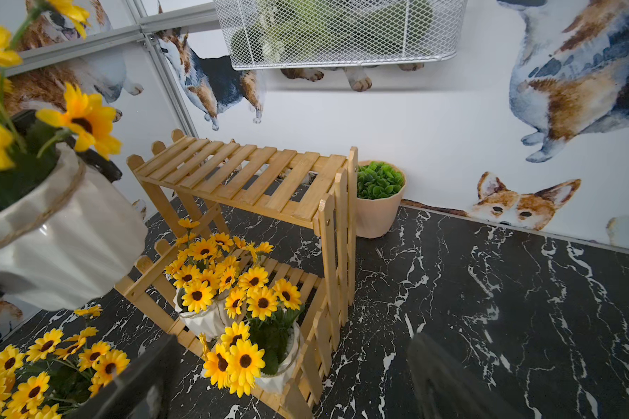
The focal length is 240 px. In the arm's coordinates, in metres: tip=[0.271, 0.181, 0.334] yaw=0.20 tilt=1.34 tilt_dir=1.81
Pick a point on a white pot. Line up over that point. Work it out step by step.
White pot: at (64, 263)
Going straight down, the gripper lands: below the picture
Error right in the picture: about -0.149 m
Error up in the picture: about 0.054 m
Picture right, in the arm's axes = (cos(yaw), sin(yaw)) = (cos(0.20), sin(0.20)) = (0.980, 0.199)
Picture up, in the arm's axes = (-sin(yaw), cos(yaw)) = (-0.199, 0.980)
Move = error right * picture right + error up * picture up = -0.149 * (0.980, 0.199) + 0.054 * (-0.199, 0.980) = (-0.157, 0.023) m
Target = tip + move = (0.271, 0.181) + (-0.157, 0.023) = (0.114, 0.204) m
Distance to move = sqrt((-0.157)^2 + 0.023^2) = 0.159 m
Lined up before moving (within 0.02 m)? 0.159 >= 0.02, so no
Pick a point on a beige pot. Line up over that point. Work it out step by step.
Beige pot: at (376, 212)
Going straight down, the gripper lands: below the picture
Error right in the picture: about 0.121 m
Error up in the picture: about 0.315 m
Picture right, in the arm's axes = (cos(yaw), sin(yaw)) = (cos(0.20), sin(0.20)) = (0.980, 0.199)
Picture up, in the arm's axes = (-sin(yaw), cos(yaw)) = (-0.199, 0.980)
Move = error right * picture right + error up * picture up = 0.121 * (0.980, 0.199) + 0.315 * (-0.199, 0.980) = (0.056, 0.333) m
Target = tip + move = (0.271, 0.181) + (0.056, 0.333) = (0.327, 0.514) m
Distance to move = sqrt(0.056^2 + 0.333^2) = 0.338 m
Lined up before moving (within 0.02 m)? 0.338 >= 0.02, so no
